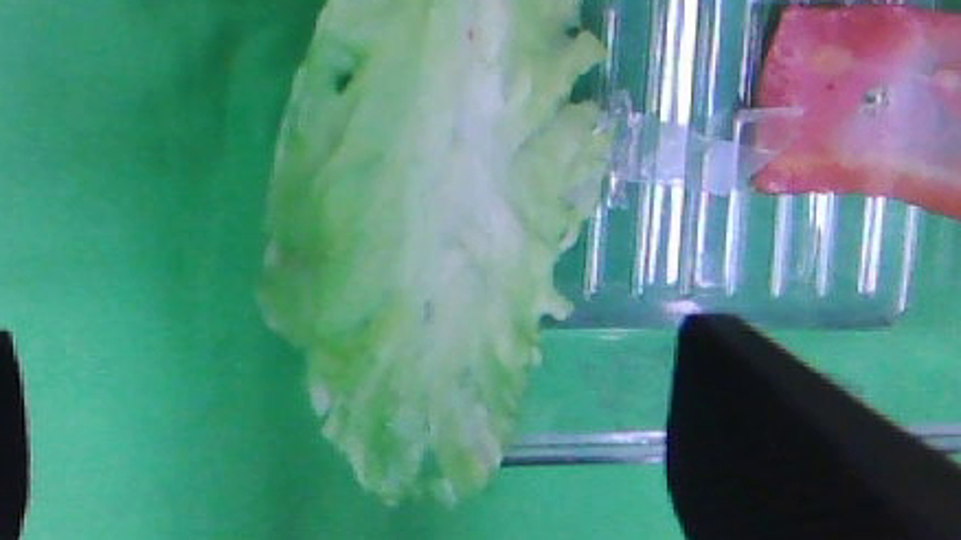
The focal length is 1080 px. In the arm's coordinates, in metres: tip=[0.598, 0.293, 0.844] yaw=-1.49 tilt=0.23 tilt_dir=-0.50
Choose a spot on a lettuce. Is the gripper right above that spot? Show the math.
Lettuce: at (442, 163)
Spot straight below the gripper: (313, 318)
Error right in the picture: about 0.024 m
Error up in the picture: about 0.015 m
Picture right, in the arm's axes = (cos(yaw), sin(yaw)) = (cos(-1.49), sin(-1.49)) = (0.081, -0.997)
Picture up, in the arm's axes = (-sin(yaw), cos(yaw)) = (0.997, 0.081)
Move = error right * picture right + error up * picture up = 0.024 * (0.081, -0.997) + 0.015 * (0.997, 0.081) = (0.017, -0.023) m
New position = tip + move = (0.598, 0.293) + (0.017, -0.023) = (0.615, 0.270) m
Distance to move = sqrt(0.017^2 + (-0.023)^2) = 0.029 m
Lined up (within 0.02 m)? 0.029 >= 0.02, so no
